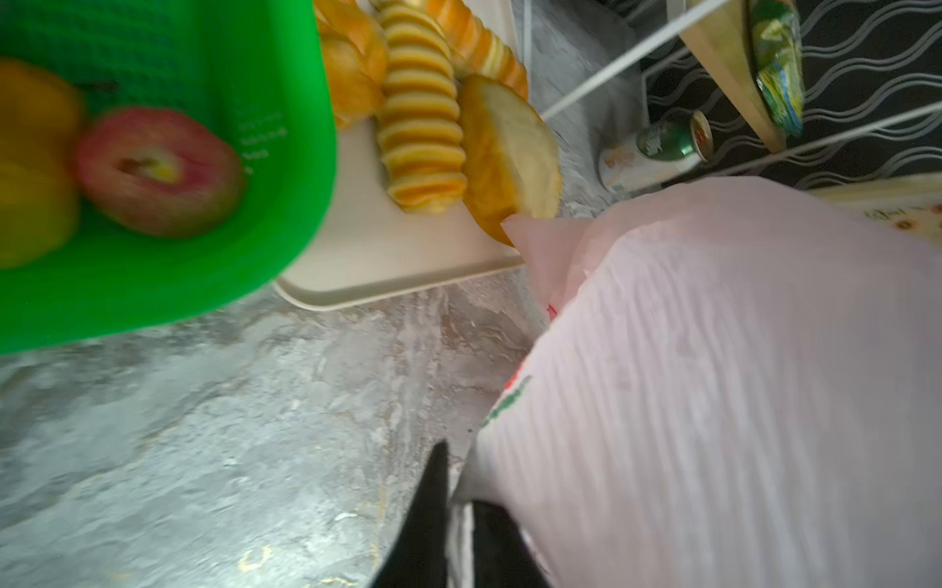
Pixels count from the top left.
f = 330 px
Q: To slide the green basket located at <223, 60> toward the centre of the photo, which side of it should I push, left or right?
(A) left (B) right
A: (A) left
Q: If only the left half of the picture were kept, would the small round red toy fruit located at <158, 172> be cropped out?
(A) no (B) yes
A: (A) no
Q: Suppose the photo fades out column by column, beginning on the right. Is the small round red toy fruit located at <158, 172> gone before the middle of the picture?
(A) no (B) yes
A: (A) no
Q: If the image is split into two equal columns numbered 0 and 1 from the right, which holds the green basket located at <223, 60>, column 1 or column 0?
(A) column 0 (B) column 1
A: (B) column 1
